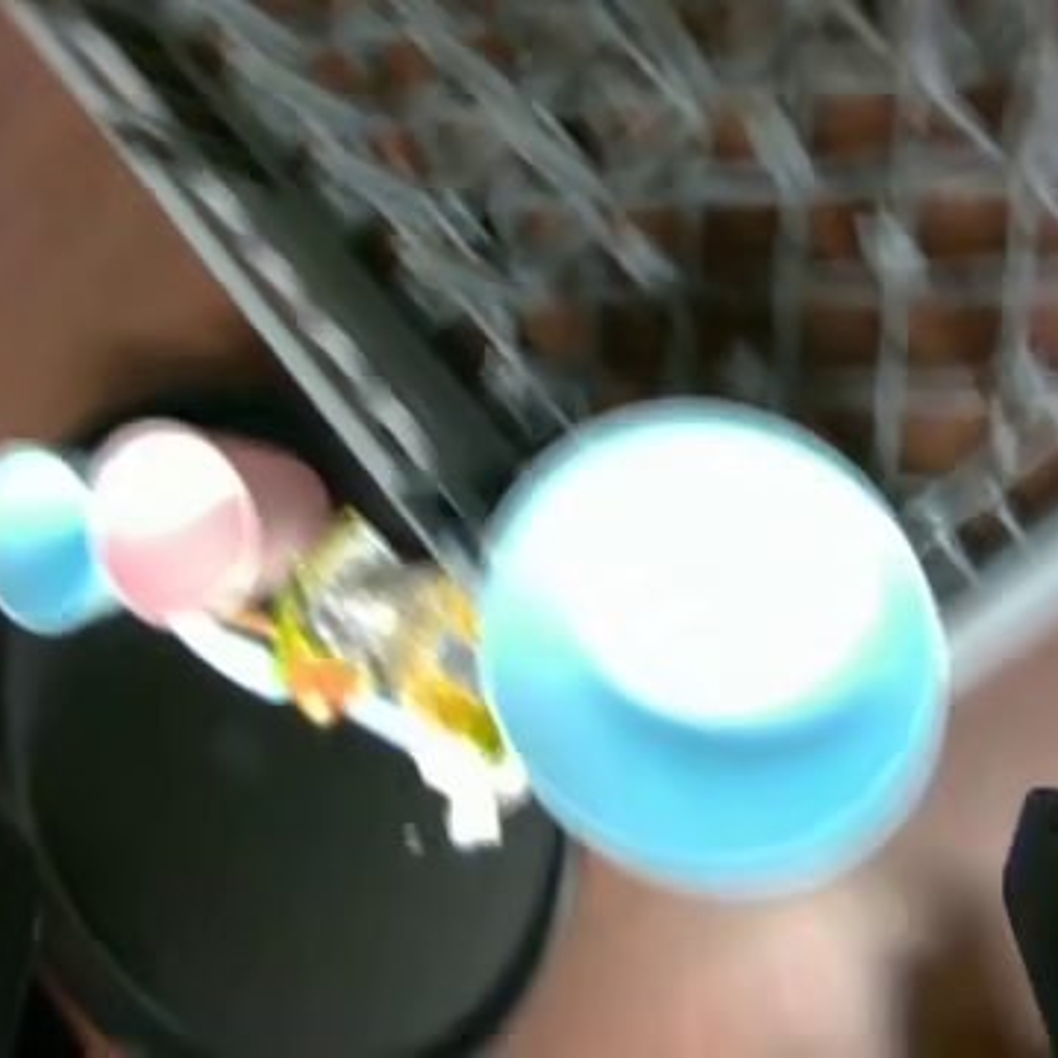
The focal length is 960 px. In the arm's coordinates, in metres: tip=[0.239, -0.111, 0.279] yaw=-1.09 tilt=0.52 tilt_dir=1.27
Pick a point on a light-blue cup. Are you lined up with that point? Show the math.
Light-blue cup: pixel (718, 659)
Going straight down, the gripper lands at: (784, 602)
Error right in the picture ~ -0.020 m
Error up in the picture ~ -0.018 m
Picture right, in the arm's axes = (cos(yaw), sin(yaw)) = (cos(-1.09), sin(-1.09)) = (0.462, -0.887)
Picture up, in the arm's axes = (-sin(yaw), cos(yaw)) = (0.887, 0.462)
Move = error right * picture right + error up * picture up = -0.020 * (0.462, -0.887) + (-0.018) * (0.887, 0.462) = (-0.025, 0.009) m
Target = tip + move = (0.239, -0.111) + (-0.025, 0.009) = (0.214, -0.102) m
Length of the move = sqrt((-0.025)**2 + 0.009**2) = 0.027 m
Lined up (within 0.02 m)? 0.027 >= 0.02, so no
